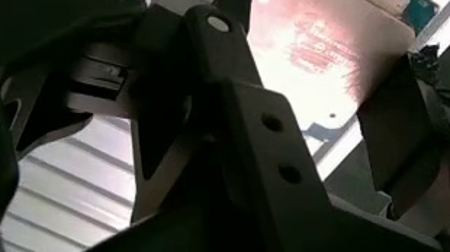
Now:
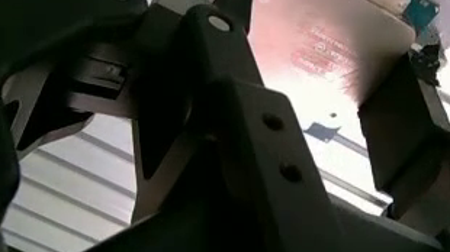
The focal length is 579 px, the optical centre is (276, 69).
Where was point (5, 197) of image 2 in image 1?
on the gripper
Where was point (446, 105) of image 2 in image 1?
hidden
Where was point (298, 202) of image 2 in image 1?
on the gripper
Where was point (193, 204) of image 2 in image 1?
on the gripper
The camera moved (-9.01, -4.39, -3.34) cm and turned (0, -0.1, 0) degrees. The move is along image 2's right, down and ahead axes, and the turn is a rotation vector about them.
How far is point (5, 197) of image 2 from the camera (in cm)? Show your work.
Match in image 1: it moves with the camera, so can't triangulate
Depth ≈ 6.3 cm
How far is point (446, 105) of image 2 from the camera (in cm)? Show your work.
Match in image 1: hidden, so can't triangulate
Depth ≈ 44.6 cm
